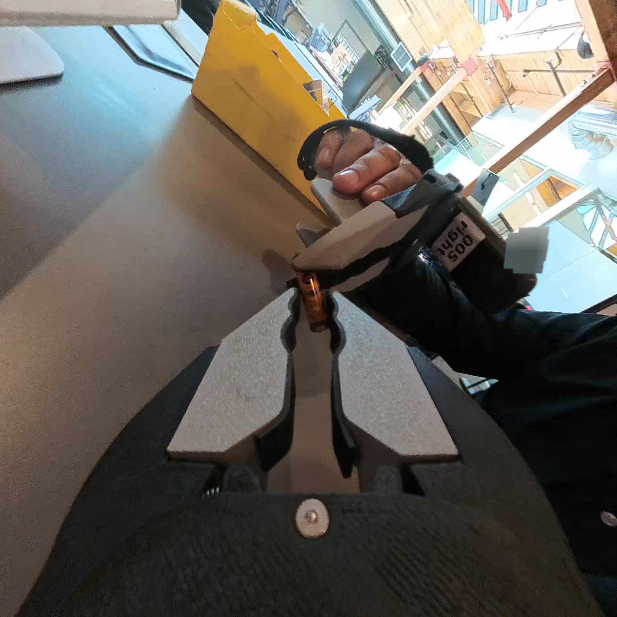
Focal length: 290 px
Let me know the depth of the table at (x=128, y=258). 17.5 centimeters
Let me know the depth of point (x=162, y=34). 39.9 centimeters
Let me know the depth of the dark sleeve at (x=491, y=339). 41.3 centimeters
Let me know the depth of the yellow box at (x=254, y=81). 35.7 centimeters
